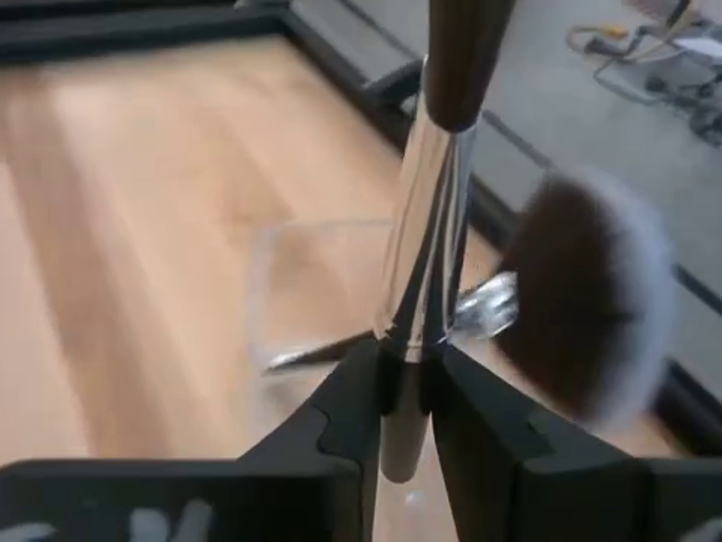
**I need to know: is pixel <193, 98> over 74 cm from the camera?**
no

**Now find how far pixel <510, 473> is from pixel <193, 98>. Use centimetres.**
Roughly 34.4 cm in a straight line.

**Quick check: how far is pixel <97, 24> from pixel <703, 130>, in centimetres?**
268.7 cm

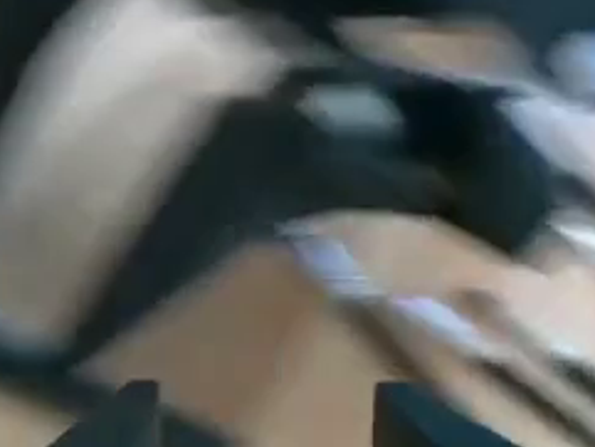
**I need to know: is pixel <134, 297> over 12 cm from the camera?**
yes

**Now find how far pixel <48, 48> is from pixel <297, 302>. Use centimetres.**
Roughly 10.8 cm in a straight line.

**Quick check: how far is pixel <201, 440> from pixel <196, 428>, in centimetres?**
0.3 cm

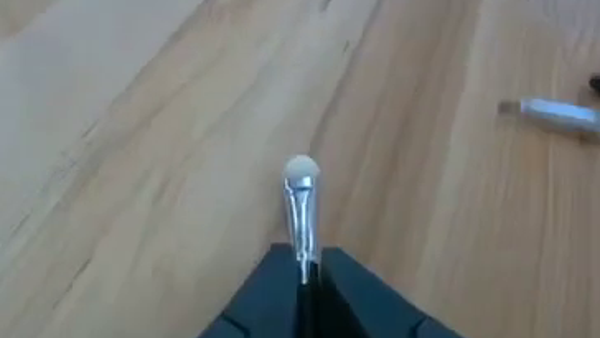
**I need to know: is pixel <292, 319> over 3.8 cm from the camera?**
yes

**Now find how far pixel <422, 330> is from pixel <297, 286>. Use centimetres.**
Roughly 2.4 cm in a straight line.

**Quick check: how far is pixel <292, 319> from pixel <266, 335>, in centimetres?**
0.7 cm

